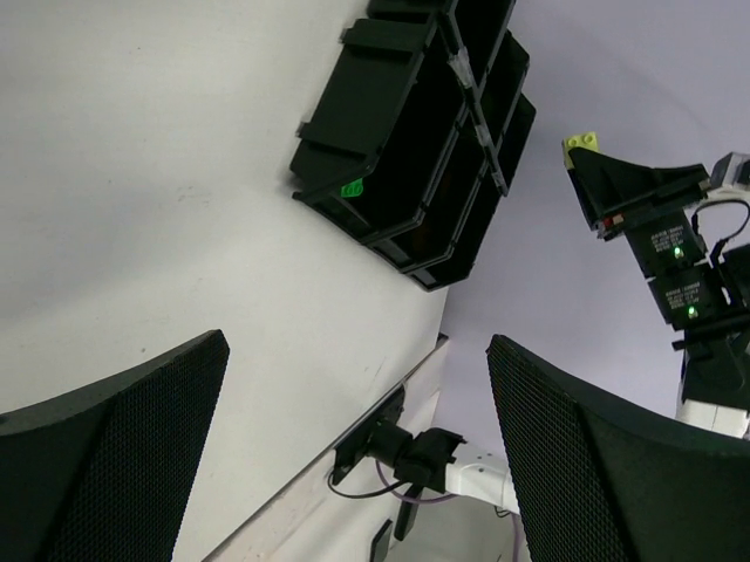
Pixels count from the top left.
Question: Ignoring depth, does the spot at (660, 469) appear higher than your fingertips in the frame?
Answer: No.

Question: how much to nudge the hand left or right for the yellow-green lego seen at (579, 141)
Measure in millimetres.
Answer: Best guess: 211 millimetres to the right.

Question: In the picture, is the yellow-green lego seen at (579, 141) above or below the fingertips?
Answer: In the picture, the yellow-green lego seen at (579, 141) is above the fingertips.

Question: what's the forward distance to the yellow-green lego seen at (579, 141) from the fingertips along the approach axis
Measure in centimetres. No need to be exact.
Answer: 33 centimetres forward.

